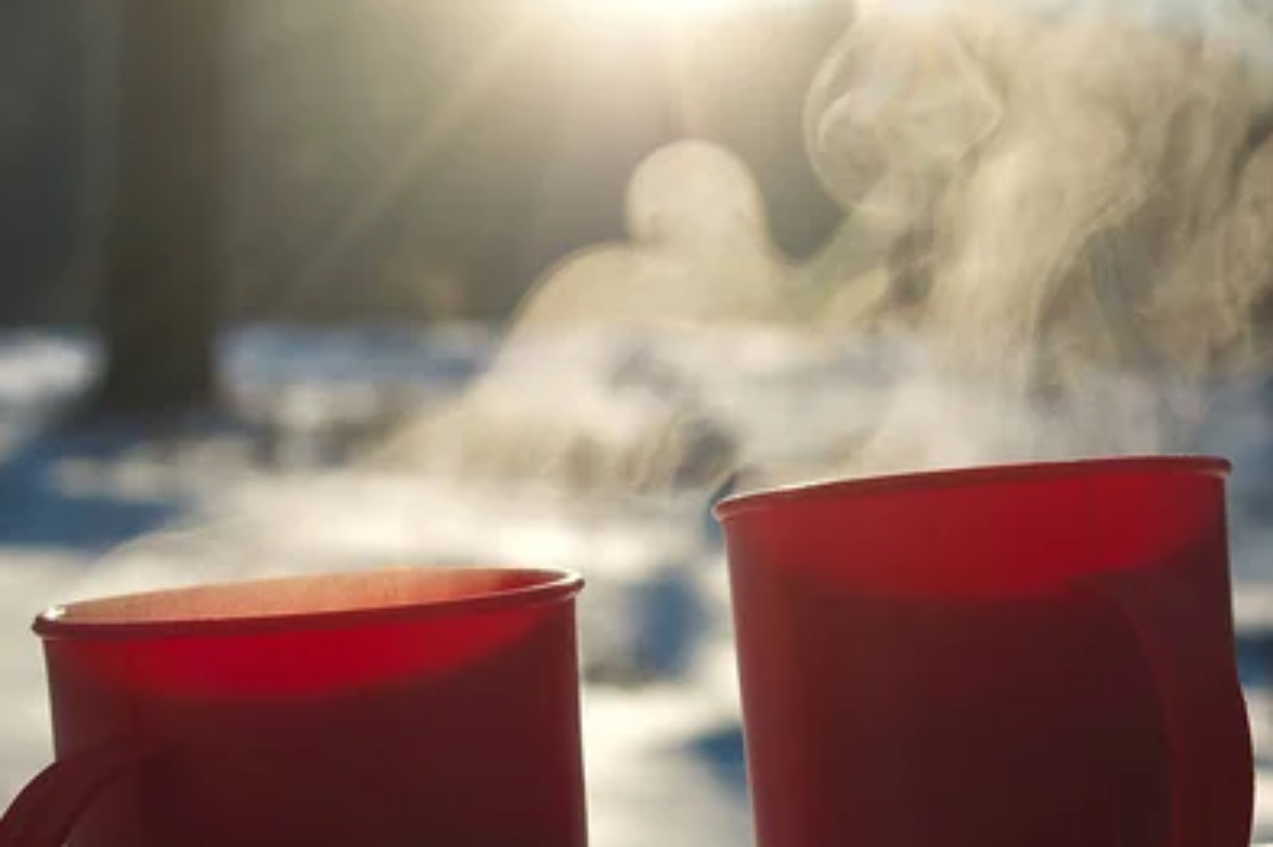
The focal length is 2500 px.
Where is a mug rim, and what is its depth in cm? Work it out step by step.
Location: (305, 619)
Opposite edges: (33, 625), (583, 580)
Span in pixels = sqrt((583 - 33)**2 + (625 - 580)**2) = 552 px
Actual span ~ 8.7 cm
Depth = focal length * actual span / span in pixels = 2500 * 8.7 / 552 = 39.4 cm
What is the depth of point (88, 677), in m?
0.382
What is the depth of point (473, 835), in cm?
39.0
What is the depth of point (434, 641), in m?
0.383
